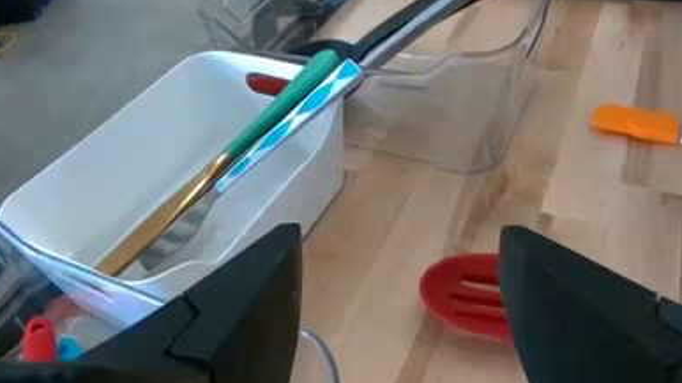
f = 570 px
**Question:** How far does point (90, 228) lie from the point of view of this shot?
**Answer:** 393mm.

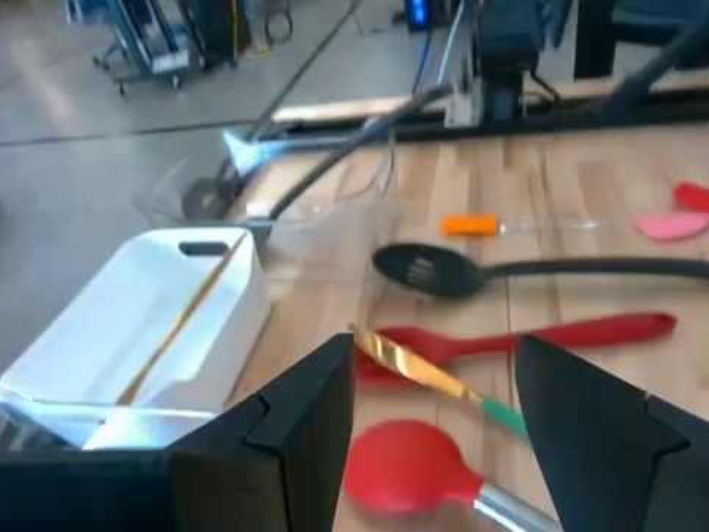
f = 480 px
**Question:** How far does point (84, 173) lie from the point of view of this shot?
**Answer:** 3092mm.

